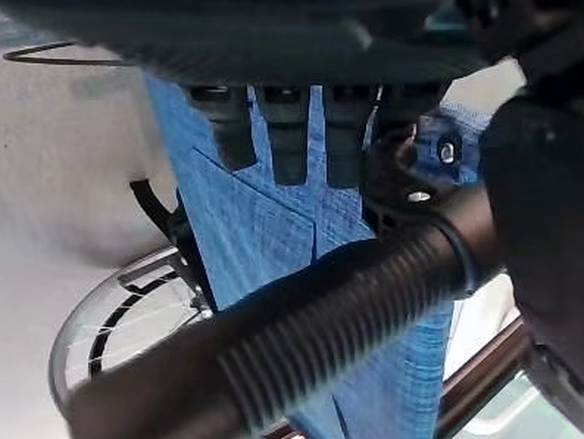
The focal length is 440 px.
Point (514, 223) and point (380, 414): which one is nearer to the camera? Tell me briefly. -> Going with point (514, 223).
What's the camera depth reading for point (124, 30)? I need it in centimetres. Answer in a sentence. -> Its depth is about 6.4 centimetres.
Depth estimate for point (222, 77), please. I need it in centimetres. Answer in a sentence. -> Its depth is about 8.6 centimetres.
